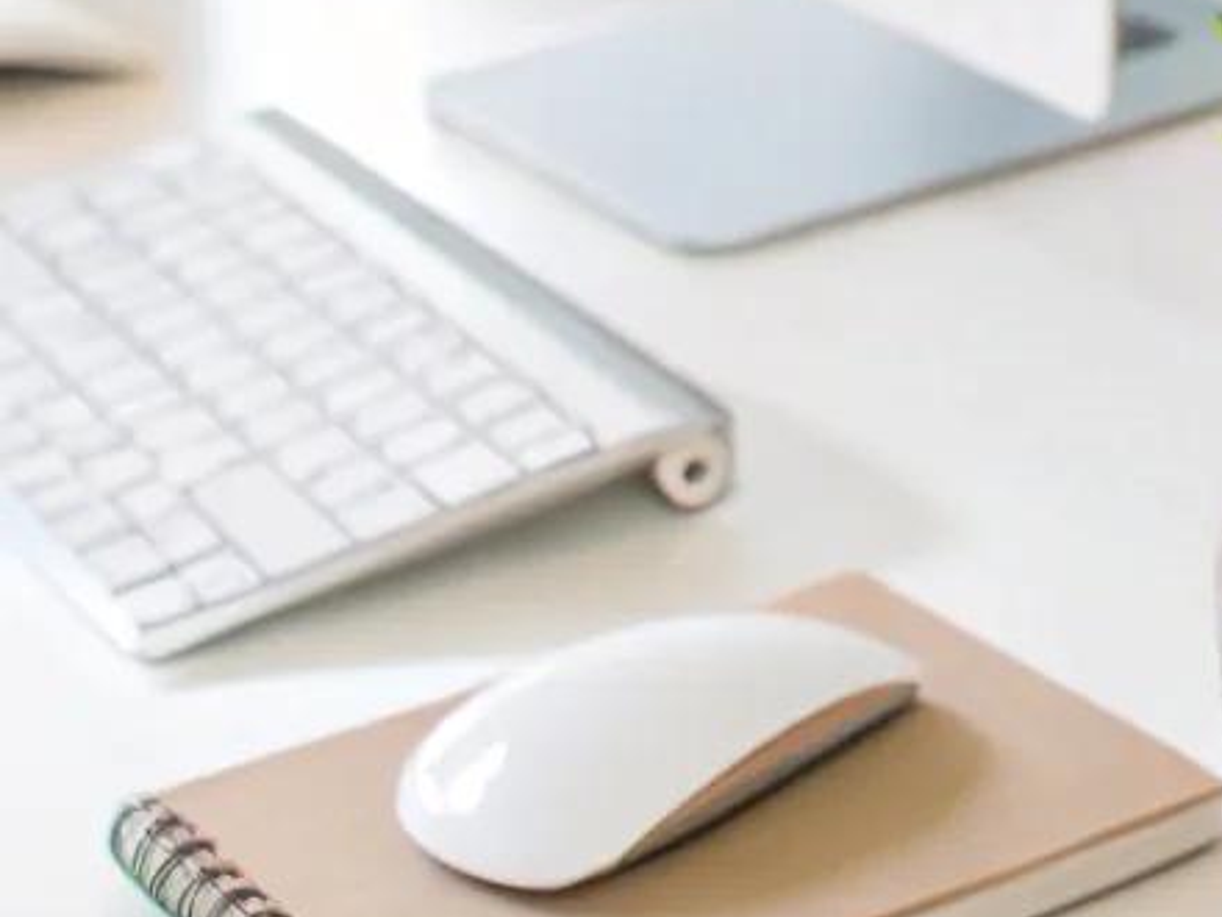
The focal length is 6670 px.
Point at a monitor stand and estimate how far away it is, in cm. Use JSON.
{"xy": [804, 109], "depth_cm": 165.0}
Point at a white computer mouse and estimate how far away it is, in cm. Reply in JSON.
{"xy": [637, 740], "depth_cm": 122.2}
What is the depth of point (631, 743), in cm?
122.1
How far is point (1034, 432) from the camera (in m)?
1.44
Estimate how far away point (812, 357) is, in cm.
149.0
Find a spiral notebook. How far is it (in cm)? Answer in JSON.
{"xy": [676, 915], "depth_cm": 120.5}
